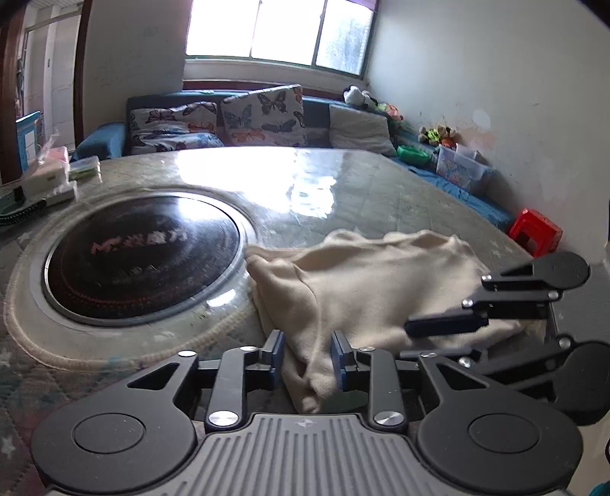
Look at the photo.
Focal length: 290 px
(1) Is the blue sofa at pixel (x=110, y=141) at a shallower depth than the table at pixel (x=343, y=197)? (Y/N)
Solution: N
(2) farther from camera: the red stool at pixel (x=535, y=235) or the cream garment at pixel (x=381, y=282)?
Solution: the red stool
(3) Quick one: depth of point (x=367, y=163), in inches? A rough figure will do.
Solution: 25 in
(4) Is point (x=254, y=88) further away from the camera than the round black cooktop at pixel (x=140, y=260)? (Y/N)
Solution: Y
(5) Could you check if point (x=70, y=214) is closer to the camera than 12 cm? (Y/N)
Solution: N
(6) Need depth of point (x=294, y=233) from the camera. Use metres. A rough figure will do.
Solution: 0.32 m
